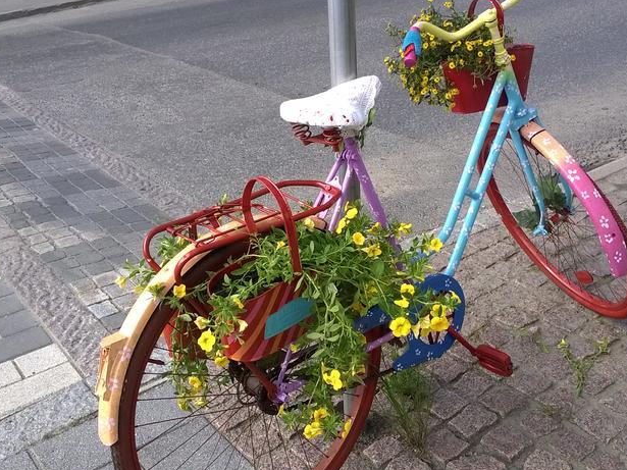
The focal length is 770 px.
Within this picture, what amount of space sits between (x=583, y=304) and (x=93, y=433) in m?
2.18

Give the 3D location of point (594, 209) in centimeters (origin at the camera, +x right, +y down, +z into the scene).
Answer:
(109, -10, 295)

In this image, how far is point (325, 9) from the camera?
37.1ft

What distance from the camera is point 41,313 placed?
378 cm

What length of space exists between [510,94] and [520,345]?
1.07m

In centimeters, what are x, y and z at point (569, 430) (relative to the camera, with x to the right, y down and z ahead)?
(93, 71, 280)

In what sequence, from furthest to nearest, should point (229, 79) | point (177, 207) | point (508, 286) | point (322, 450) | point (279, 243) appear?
point (229, 79) > point (177, 207) > point (508, 286) > point (322, 450) > point (279, 243)

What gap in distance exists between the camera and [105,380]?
221 cm

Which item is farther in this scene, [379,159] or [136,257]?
[379,159]

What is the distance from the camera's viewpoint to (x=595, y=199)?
2.94 metres

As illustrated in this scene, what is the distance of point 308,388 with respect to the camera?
232 centimetres

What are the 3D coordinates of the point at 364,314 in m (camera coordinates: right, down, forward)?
(0.15, 0.24, 2.32)

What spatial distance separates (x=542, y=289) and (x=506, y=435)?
3.69 feet

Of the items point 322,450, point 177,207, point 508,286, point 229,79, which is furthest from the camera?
point 229,79

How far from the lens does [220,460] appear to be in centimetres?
279

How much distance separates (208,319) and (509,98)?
163 centimetres

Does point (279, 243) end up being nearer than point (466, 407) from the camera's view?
Yes

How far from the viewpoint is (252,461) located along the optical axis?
277cm

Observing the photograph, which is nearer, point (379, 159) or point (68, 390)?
point (68, 390)

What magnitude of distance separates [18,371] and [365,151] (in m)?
3.21

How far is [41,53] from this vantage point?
31.0 ft

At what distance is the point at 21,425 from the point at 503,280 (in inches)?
89.5

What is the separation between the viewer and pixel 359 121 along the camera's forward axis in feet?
8.23
